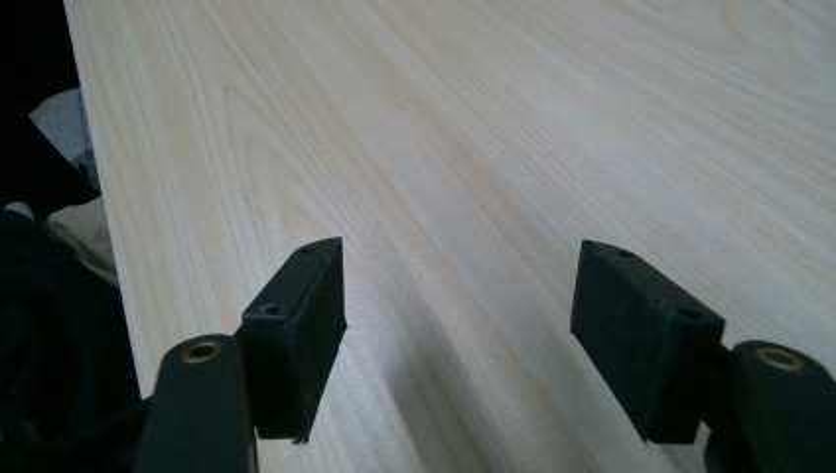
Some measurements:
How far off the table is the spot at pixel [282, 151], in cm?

0.0 centimeters

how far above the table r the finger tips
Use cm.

1.8 centimeters

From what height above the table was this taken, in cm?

12.1 centimeters

